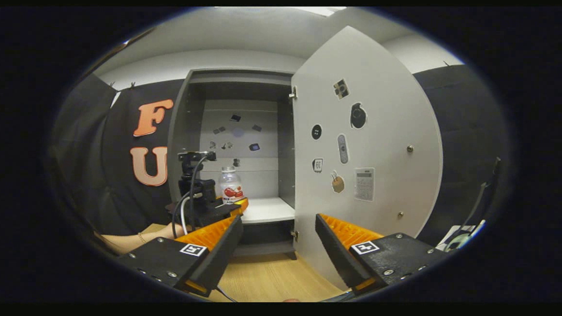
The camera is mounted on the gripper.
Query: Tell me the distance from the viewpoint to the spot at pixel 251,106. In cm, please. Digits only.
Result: 86.0
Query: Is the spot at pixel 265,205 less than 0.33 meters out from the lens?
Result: No
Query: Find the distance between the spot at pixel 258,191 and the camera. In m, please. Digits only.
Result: 0.821
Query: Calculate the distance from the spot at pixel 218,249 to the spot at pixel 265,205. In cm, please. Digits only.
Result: 61.5
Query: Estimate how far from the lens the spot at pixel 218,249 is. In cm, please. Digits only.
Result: 7.8
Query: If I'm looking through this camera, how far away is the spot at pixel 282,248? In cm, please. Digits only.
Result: 58.4
